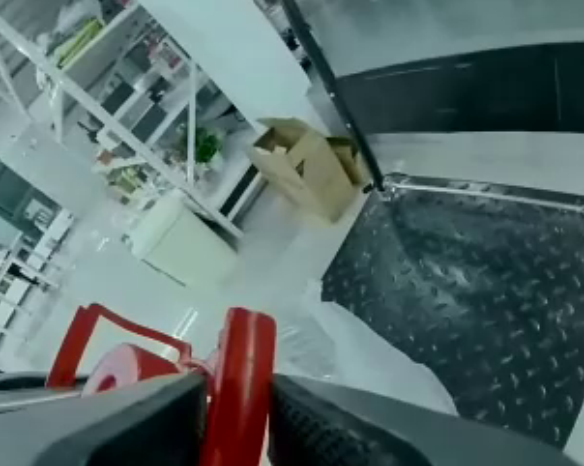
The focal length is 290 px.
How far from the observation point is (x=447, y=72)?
41.5 cm

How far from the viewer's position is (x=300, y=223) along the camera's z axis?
3.922ft

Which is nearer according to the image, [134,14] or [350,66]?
[134,14]

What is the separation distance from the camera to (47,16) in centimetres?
95.5

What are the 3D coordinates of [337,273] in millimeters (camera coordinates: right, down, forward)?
(118, 104, 753)

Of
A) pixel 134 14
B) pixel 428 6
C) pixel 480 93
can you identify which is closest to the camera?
pixel 480 93

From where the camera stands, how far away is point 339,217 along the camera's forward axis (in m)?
1.09

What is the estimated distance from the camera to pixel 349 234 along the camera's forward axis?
0.80m

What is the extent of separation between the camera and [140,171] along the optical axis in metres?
2.21

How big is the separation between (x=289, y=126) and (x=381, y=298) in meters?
0.67

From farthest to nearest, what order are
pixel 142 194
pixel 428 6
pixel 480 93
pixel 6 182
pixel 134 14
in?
pixel 6 182 > pixel 142 194 > pixel 428 6 > pixel 134 14 > pixel 480 93

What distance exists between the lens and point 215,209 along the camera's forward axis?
4.022 ft

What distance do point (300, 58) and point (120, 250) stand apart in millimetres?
2114

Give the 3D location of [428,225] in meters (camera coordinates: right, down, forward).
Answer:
(0.323, -0.018, 0.677)

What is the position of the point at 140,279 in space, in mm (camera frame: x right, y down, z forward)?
(-1001, 314, 1754)

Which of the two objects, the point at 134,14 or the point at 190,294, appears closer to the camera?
the point at 134,14

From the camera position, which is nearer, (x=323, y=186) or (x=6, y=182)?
(x=323, y=186)

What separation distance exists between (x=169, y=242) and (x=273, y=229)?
0.45 m

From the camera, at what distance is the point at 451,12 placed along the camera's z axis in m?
1.04

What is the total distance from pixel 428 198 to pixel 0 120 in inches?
240.04

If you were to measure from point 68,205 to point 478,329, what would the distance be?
19.529 feet

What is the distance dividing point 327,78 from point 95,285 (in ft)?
8.55

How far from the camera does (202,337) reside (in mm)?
1109
